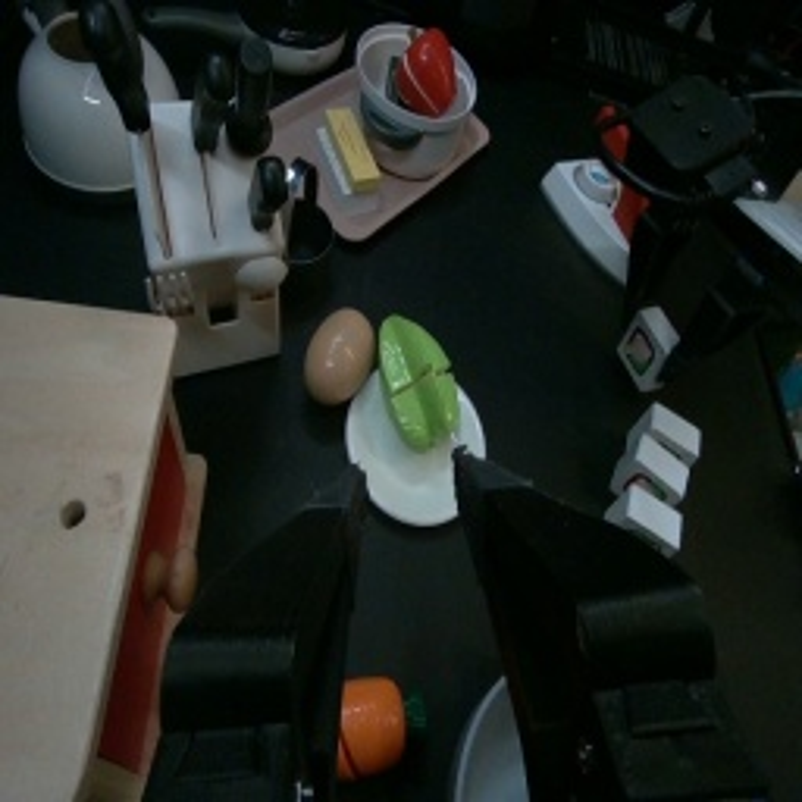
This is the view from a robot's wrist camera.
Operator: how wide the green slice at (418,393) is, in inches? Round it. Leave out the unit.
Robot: 2
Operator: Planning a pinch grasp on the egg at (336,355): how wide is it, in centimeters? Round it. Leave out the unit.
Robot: 5
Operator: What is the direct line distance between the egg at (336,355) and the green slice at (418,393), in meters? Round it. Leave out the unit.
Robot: 0.06
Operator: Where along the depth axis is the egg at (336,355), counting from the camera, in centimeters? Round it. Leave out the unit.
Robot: 35
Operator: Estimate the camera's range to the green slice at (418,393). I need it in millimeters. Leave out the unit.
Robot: 356
